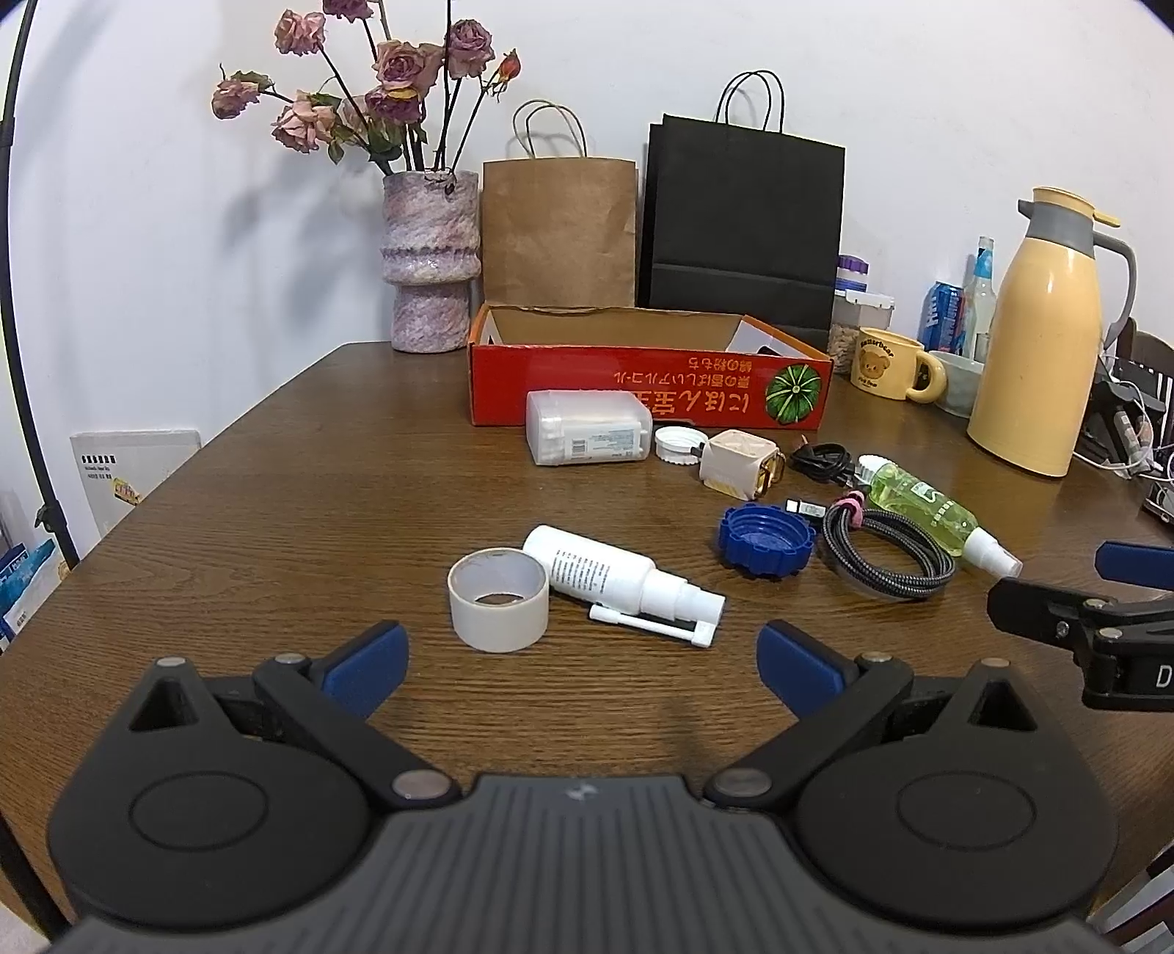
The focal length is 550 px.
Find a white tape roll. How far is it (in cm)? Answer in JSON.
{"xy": [507, 624], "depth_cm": 22.1}
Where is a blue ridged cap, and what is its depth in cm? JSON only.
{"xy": [764, 551], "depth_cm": 26.9}
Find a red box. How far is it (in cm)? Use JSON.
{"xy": [698, 369], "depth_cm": 45.0}
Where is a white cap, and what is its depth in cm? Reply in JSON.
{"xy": [980, 551], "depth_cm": 27.6}
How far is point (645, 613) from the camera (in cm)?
24.0
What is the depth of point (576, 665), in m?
0.223
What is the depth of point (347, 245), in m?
0.708
